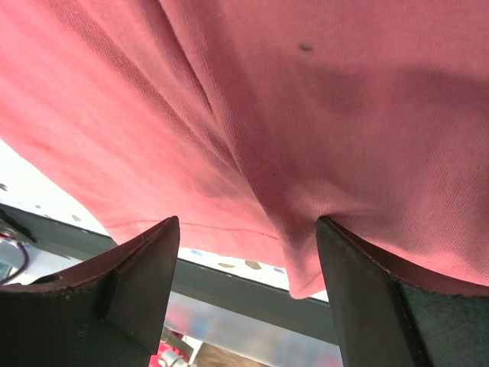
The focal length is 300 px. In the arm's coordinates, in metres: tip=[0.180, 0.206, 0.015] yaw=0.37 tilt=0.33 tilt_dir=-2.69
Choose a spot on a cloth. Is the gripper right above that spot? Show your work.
Cloth: at (250, 118)
Going straight down, the gripper lands at: (252, 213)
Gap right in the picture ≈ -0.001 m
Gap up in the picture ≈ 0.061 m
Picture right, in the arm's axes = (cos(yaw), sin(yaw)) = (cos(0.37), sin(0.37)) = (0.932, 0.362)
Picture up, in the arm's axes = (-sin(yaw), cos(yaw)) = (-0.362, 0.932)
Move = gap right × picture right + gap up × picture up = -0.001 × (0.932, 0.362) + 0.061 × (-0.362, 0.932) = (-0.023, 0.056) m
New position = tip + move = (0.180, 0.206) + (-0.023, 0.056) = (0.157, 0.262) m
Length of the move = √((-0.023)² + 0.056²) = 0.061 m
Lined up (within 0.02 m)? 0.061 ≥ 0.02, so no
